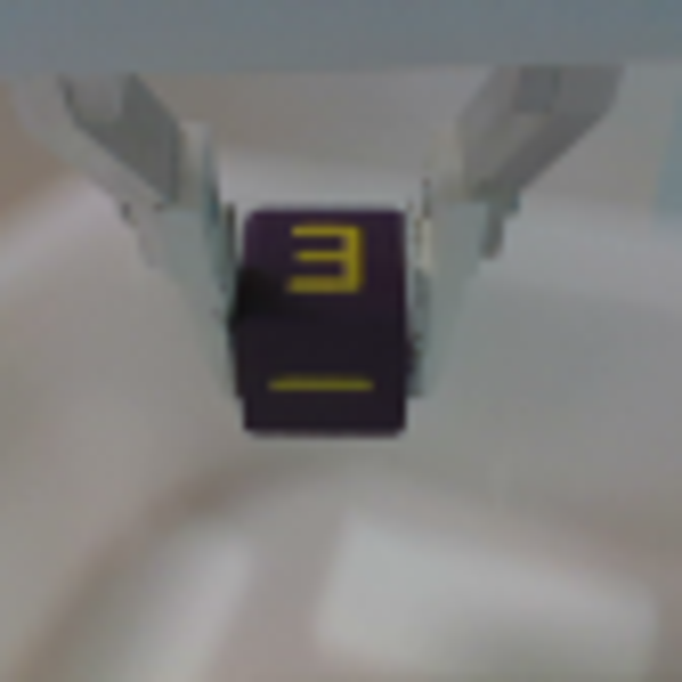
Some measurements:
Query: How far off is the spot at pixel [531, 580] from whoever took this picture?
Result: 9.7 inches.
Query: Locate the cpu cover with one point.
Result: No cpu cover in this image.
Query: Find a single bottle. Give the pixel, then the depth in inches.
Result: No single bottle in view.
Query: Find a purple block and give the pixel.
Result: [328, 328]
